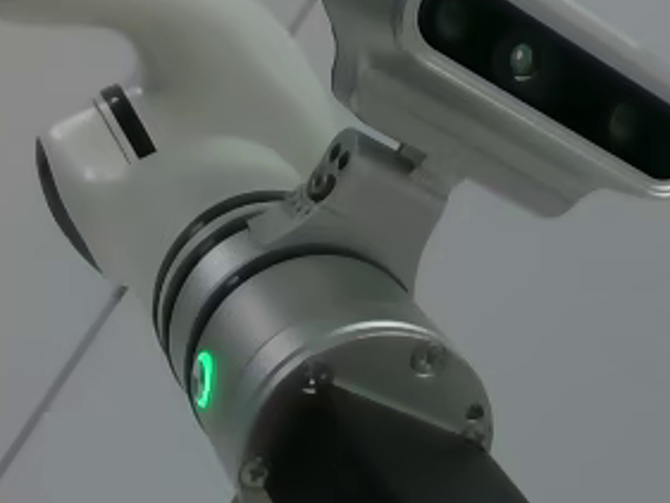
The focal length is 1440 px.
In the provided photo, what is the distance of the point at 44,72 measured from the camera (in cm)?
77.0

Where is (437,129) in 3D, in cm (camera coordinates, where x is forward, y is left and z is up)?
(31.0, -2.2, 2.6)

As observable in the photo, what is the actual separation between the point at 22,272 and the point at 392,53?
0.519 meters

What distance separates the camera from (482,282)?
82.0 cm

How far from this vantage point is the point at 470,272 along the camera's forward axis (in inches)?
32.21

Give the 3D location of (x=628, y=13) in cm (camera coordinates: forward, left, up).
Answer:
(82.1, -16.6, 13.4)

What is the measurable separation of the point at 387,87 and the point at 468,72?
18mm

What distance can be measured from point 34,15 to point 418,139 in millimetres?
131

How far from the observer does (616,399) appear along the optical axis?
0.838 metres

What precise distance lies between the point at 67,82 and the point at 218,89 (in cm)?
39.3

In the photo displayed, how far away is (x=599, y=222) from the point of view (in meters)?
0.828

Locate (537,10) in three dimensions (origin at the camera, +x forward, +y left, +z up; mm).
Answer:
(293, -41, 48)

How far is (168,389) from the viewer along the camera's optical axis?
31.31 inches

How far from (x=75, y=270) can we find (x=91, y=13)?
399mm

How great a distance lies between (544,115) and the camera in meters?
0.299

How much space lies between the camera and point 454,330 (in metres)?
0.819

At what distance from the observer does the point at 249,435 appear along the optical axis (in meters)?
0.306
